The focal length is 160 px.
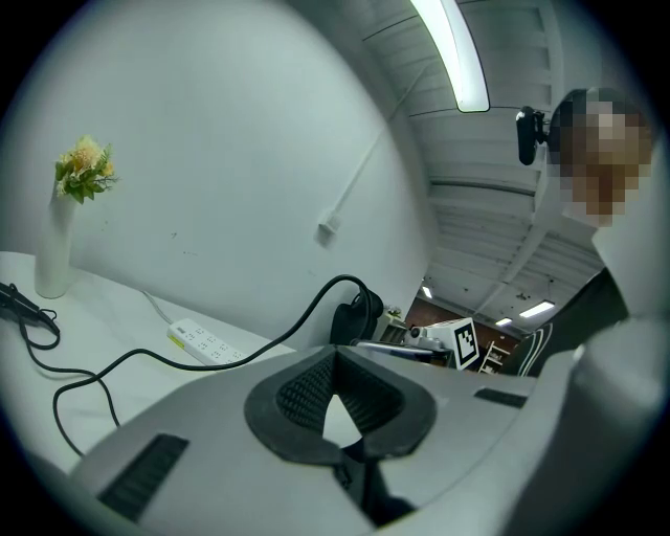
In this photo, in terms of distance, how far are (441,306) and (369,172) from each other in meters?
5.27

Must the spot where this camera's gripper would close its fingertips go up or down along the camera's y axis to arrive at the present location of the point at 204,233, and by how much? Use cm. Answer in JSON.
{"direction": "up", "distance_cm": 17.0}

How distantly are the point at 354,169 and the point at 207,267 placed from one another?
2.765ft

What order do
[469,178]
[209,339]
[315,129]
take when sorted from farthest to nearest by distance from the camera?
[469,178] → [315,129] → [209,339]

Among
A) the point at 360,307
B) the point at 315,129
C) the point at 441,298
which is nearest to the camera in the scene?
the point at 315,129

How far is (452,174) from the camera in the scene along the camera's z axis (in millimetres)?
1272

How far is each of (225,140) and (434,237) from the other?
2.51m

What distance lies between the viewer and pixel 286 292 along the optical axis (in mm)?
737

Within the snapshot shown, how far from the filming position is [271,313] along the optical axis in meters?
0.71

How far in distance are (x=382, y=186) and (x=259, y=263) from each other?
905 millimetres

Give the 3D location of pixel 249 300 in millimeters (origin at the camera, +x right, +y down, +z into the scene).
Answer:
(-372, 143, 624)

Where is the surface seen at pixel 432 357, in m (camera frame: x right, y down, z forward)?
(0.132, 0.122, 0.178)

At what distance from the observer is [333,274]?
3.001 feet

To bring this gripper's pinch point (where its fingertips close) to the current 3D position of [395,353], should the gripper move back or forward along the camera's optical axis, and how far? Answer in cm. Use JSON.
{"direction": "forward", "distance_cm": 7.1}

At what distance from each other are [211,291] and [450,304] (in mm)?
5979

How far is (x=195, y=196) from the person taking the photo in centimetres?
38.9

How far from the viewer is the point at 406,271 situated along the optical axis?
5.445 feet

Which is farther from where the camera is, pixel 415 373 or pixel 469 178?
pixel 469 178

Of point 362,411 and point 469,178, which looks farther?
point 469,178

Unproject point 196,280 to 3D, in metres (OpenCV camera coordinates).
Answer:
(-0.503, 0.044, 0.460)

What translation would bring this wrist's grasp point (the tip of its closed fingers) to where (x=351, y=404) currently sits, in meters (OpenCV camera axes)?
(0.001, 0.029, -0.033)

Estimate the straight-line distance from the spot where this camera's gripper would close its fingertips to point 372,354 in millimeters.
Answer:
24

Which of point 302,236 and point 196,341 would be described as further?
point 302,236

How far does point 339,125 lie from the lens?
0.64 m

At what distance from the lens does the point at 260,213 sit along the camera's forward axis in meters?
0.56

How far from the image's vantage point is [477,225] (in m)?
1.64

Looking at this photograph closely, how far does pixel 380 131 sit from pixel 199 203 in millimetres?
1094
